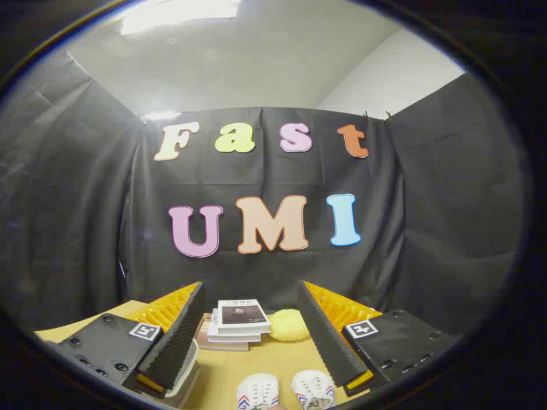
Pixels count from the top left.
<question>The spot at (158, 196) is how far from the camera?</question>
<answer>From the lens, the spot at (158, 196) is about 0.962 m away.</answer>
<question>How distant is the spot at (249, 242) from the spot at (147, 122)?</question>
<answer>The distance separating the spot at (147, 122) and the spot at (249, 242) is roughly 1.263 m.</answer>
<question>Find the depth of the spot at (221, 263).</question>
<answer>As far as I can tell, the spot at (221, 263) is 0.902 m from the camera.</answer>
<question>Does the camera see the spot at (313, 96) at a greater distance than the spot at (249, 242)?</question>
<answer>Yes</answer>
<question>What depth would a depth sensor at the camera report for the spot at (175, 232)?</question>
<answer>From the lens, the spot at (175, 232) is about 0.925 m away.</answer>
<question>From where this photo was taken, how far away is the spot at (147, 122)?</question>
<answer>From where the picture was taken, the spot at (147, 122) is about 1.051 m away.</answer>
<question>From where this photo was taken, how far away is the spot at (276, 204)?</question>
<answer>The picture puts the spot at (276, 204) at a depth of 0.980 m.</answer>
